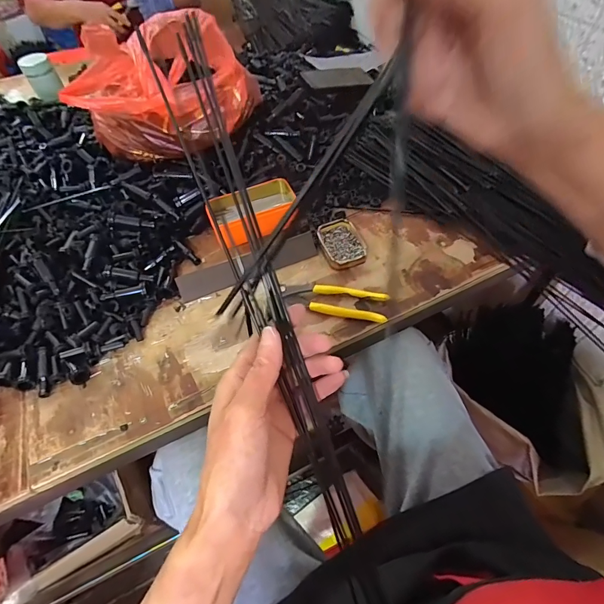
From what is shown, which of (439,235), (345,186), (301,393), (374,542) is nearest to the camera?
(301,393)

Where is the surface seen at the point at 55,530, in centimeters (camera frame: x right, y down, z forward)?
(-57.1, 53.0, 87.1)

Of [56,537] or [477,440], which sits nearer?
[477,440]

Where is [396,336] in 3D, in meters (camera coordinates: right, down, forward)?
(0.137, 0.049, 0.540)

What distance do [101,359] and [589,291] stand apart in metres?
0.67

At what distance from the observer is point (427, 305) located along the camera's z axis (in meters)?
0.53

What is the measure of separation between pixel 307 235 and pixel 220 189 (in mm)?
172

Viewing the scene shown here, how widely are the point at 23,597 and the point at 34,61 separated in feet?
3.76

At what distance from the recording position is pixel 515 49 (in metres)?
0.18

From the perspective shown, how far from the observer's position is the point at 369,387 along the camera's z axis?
568mm

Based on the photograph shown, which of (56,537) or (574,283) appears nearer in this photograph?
(574,283)

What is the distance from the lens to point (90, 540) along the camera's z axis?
852mm

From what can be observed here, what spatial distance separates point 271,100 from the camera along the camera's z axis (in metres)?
0.73

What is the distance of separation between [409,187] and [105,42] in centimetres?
54.5

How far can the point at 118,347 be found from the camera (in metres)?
0.52

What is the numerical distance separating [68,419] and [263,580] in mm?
303

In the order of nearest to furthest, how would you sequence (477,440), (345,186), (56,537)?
1. (477,440)
2. (345,186)
3. (56,537)

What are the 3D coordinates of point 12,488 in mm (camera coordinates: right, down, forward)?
(-323, 208, 420)

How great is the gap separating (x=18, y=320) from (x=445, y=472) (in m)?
0.60

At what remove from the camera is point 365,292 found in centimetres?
53.7

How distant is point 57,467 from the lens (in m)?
0.43

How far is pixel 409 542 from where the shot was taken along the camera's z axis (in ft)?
1.53

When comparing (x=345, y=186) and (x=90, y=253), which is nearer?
(x=90, y=253)
